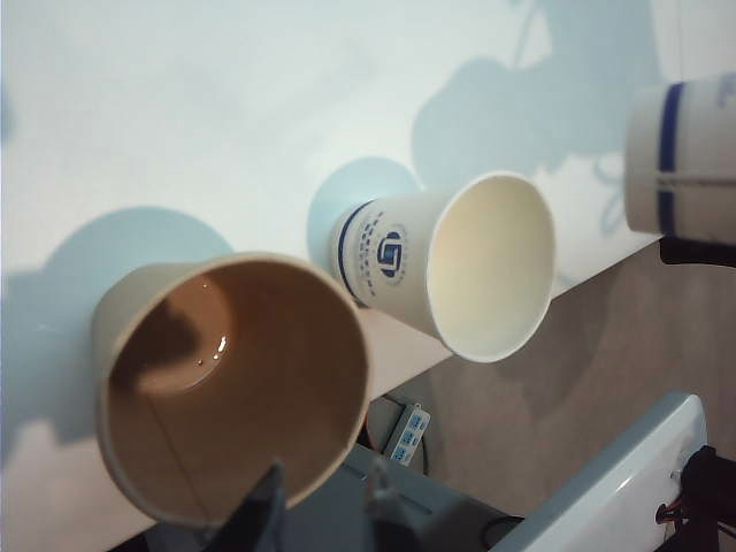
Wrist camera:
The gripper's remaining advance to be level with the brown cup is 11.4 cm.
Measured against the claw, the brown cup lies left.
